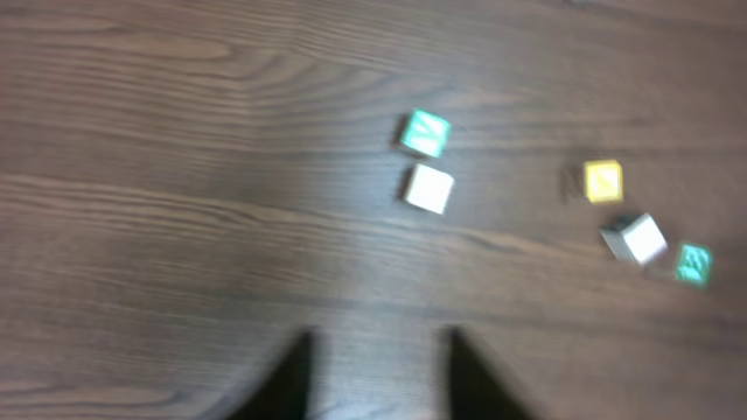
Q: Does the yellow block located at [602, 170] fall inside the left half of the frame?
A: no
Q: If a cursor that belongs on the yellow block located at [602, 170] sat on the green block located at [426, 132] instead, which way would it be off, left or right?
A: left
